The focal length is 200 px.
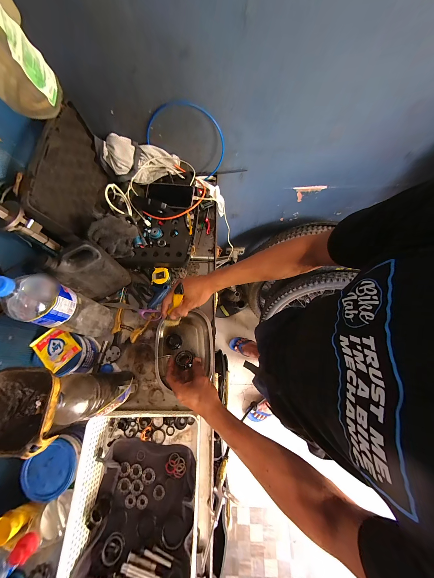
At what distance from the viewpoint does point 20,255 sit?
455 millimetres

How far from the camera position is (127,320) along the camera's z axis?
0.60m

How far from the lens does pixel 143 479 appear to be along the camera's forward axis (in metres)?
0.46

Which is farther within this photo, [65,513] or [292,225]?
[292,225]

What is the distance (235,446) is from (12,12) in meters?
0.63

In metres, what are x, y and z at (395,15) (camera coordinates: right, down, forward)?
(0.309, -0.473, 0.352)

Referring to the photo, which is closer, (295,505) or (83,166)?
(295,505)

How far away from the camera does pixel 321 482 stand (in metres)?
0.33

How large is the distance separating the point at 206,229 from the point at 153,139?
1.077ft

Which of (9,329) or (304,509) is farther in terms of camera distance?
(9,329)

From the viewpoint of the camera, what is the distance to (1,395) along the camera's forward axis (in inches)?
10.54

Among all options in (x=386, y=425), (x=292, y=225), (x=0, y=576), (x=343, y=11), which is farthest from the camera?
(x=292, y=225)

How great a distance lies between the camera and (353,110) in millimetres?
550

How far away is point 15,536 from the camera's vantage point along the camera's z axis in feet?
1.25

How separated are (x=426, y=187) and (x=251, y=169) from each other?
600mm

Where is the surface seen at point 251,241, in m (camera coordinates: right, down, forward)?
(0.202, -0.278, 1.182)

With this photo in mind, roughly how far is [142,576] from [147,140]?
1.07m

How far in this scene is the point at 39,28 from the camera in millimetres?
428

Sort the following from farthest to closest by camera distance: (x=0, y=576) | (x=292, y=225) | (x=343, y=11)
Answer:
(x=292, y=225) → (x=0, y=576) → (x=343, y=11)

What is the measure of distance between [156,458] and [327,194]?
3.526ft

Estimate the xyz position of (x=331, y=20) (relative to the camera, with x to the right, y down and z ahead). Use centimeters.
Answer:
(17.4, -41.0, 31.0)

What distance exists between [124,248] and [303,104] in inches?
24.30

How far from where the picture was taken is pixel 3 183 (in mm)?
422
